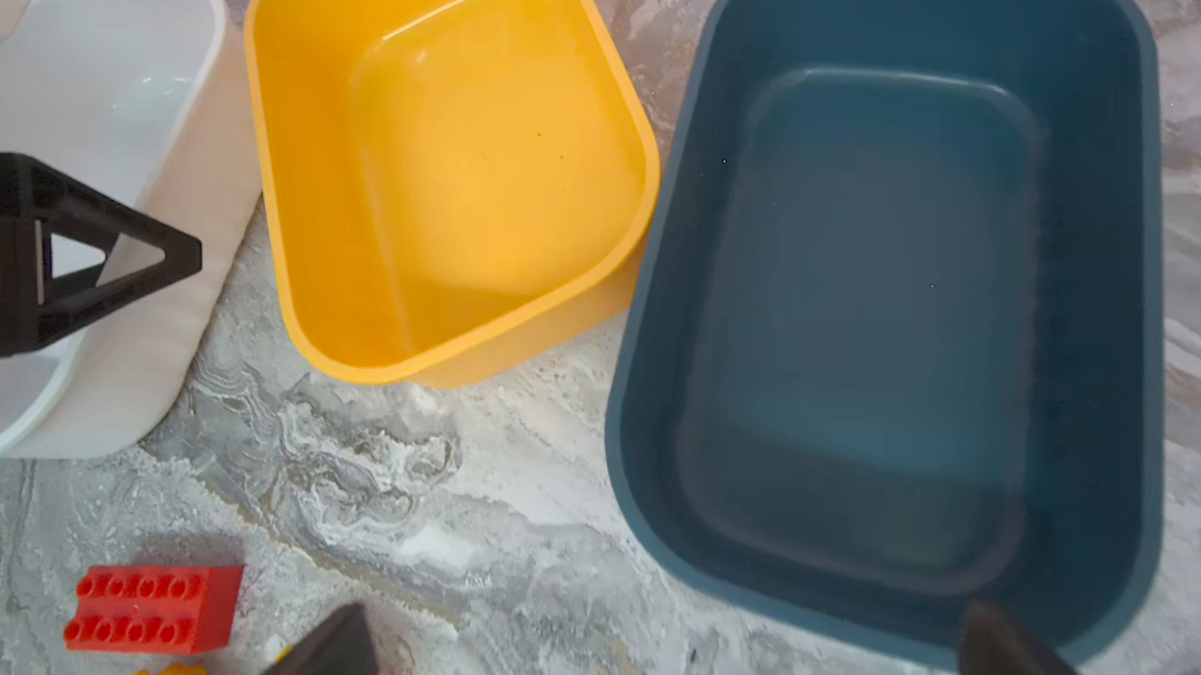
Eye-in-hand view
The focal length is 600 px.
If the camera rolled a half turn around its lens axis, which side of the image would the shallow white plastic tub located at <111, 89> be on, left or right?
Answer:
right
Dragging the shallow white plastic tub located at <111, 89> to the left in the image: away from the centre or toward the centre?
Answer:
away from the centre
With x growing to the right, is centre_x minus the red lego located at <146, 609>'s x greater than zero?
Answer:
yes
